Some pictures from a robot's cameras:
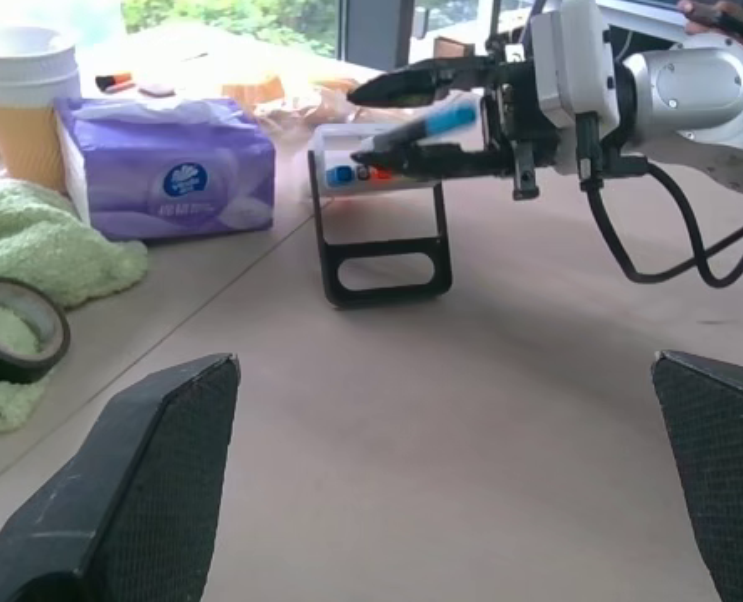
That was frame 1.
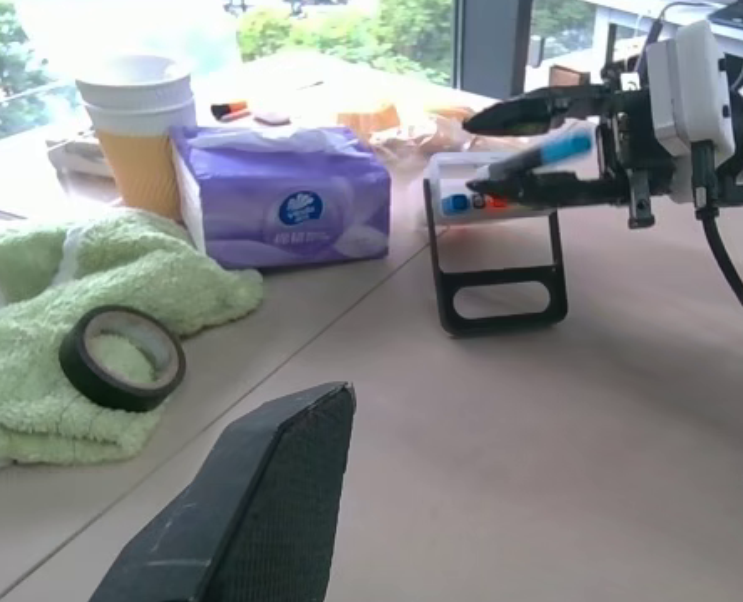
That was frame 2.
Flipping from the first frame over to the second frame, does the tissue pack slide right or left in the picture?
Right.
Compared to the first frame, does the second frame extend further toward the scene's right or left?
Left.
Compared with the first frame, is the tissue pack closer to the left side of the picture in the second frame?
No.
